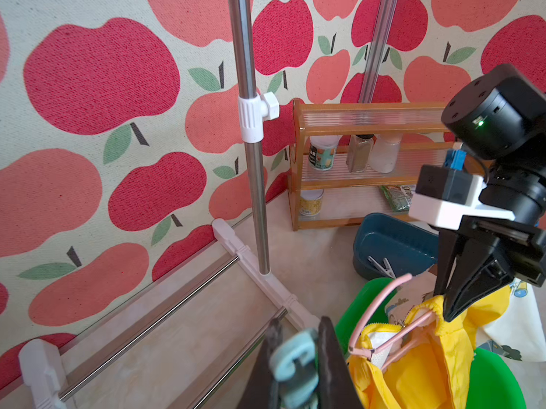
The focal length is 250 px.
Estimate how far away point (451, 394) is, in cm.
22.0
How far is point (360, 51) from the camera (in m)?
0.752
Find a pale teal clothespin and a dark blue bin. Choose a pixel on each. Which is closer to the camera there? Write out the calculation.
Pale teal clothespin: at (291, 362), depth: about 7.1 cm
Dark blue bin: at (387, 237), depth: about 66.1 cm
Depths: 7.1 < 66.1
Closer to the camera: pale teal clothespin
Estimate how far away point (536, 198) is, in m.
0.214
